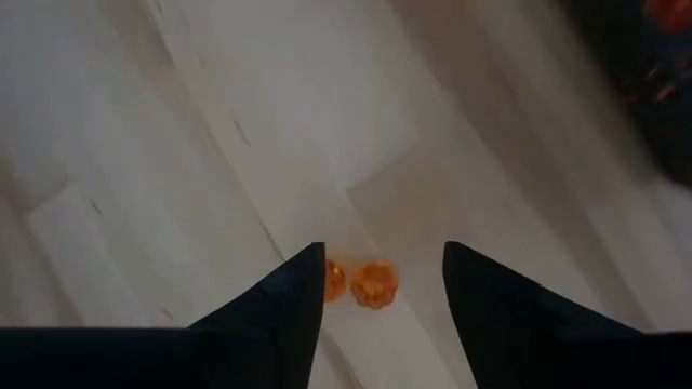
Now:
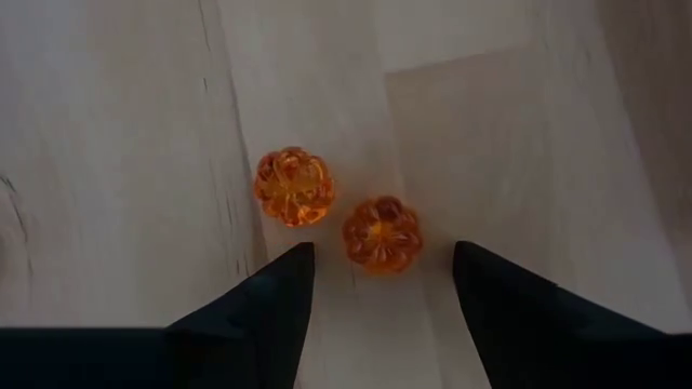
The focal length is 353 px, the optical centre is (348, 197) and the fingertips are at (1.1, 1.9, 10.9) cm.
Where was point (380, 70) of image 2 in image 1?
[341, 187]
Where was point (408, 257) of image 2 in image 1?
[392, 293]
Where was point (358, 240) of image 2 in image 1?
[361, 295]
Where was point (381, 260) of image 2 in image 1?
[378, 303]
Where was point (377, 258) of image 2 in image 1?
[375, 303]
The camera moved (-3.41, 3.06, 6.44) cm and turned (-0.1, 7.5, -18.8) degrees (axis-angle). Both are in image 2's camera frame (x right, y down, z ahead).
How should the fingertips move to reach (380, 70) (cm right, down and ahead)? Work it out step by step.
Same point in image 1: (341, 187)
Lens distortion: small
Without the rotation = (341, 187) rotated by (0.1, -7.5, 18.8) degrees = (299, 177)
Shift in y = 177 - 70 = 107 px
Pixels from centre = 177 - 197 = -20 px
Depth = (focal length * move down - pixels from centre * move ahead) / shift = (353 * 3.06 - (-20) * 6.44) / 107 = (1080.18 - (-128.8)) / 107 = 1208.98 / 107 = 11.3 cm
Right of the camera = (x - centre x) * depth / focal length = (380 - 348) * 11.3 / 353 = 1.0 cm
Down from the camera = (y - centre y) * depth / focal length = (70 - 197) * 11.3 / 353 = -4.1 cm
Offset = (right, down, depth) - fingertips = (1.0, -4.1, 11.3) - (1.1, 1.9, 10.9) = (-0.1, -6.0, 0.4) cm
Between the fingers? no
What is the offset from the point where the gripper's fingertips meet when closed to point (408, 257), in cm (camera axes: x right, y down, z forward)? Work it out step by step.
Same point in image 1: (392, 293)
Lens distortion: small
Without the rotation = (392, 293) rotated by (0.1, -7.5, 18.8) degrees = (313, 294)
Shift in x = 313 - 408 = -95 px
Pixels from centre = 313 - 348 = -35 px
Depth = (focal length * move right - pixels from centre * move ahead) / shift = (353 * (-3.41) - (-35) * 6.44) / (-95) = (-1203.73 - (-225.4)) / (-95) = -978.33 / (-95) = 10.3 cm
Right of the camera = (x - centre x) * depth / focal length = (408 - 348) * 10.3 / 353 = 1.8 cm
Down from the camera = (y - centre y) * depth / focal length = (257 - 197) * 10.3 / 353 = 1.8 cm
Offset = (right, down, depth) - fingertips = (1.8, 1.8, 10.3) - (1.1, 1.9, 10.9) = (0.7, -0.1, -0.6) cm
Between the fingers? yes
